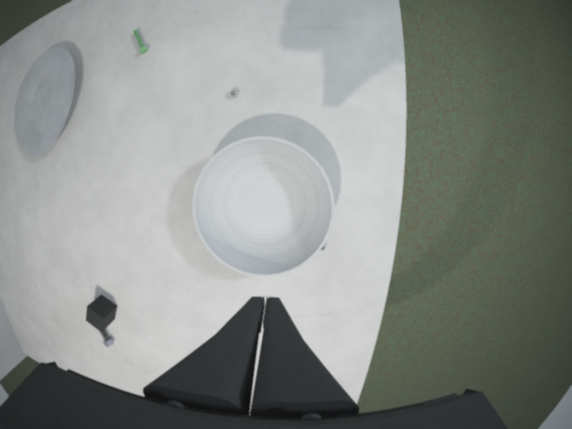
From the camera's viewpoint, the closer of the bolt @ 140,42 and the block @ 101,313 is the bolt.
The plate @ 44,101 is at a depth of 26.7 cm.
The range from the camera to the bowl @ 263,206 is 30.1 cm.
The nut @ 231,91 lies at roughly 27.4 cm from the camera.
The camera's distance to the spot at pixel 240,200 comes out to 30.0 cm.
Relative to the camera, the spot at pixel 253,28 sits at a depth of 26.0 cm.
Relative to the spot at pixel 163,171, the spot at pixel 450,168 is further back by 65.6 cm.
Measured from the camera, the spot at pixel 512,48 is 80.7 cm away.
